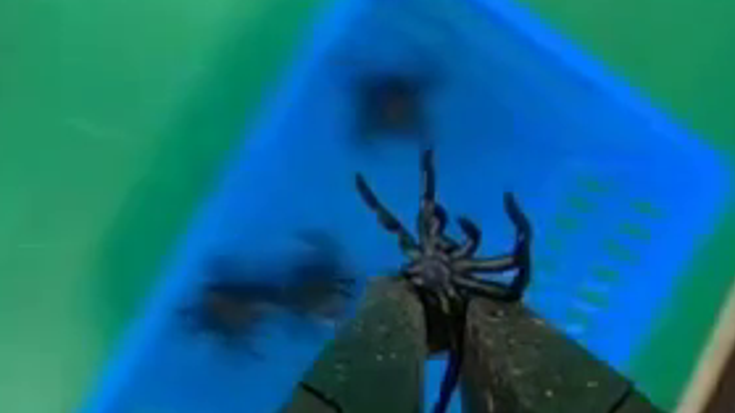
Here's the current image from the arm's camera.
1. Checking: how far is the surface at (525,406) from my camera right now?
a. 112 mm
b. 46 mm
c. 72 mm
c
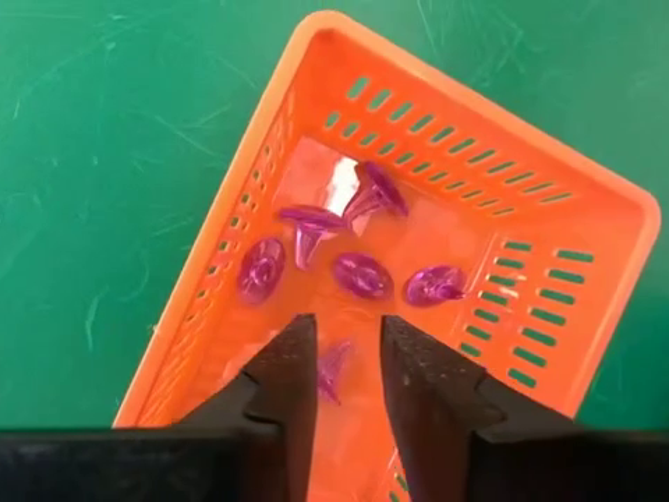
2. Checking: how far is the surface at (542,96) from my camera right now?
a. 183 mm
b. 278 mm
a
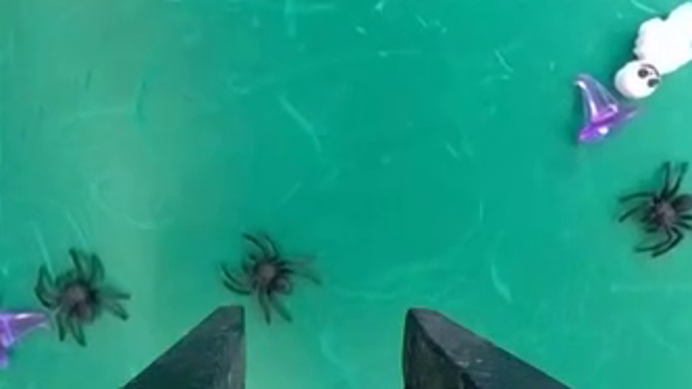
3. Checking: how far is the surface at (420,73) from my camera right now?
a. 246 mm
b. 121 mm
a
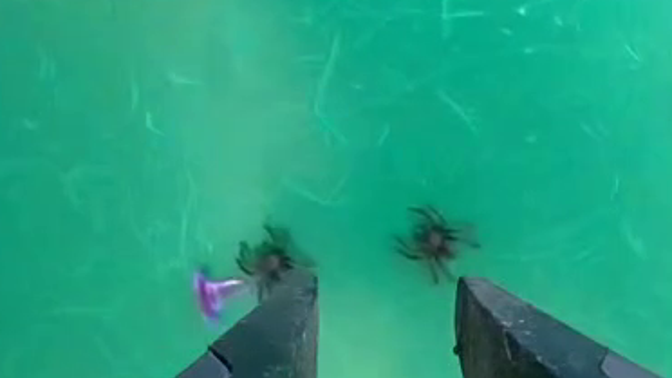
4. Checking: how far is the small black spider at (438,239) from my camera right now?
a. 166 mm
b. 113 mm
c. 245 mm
c
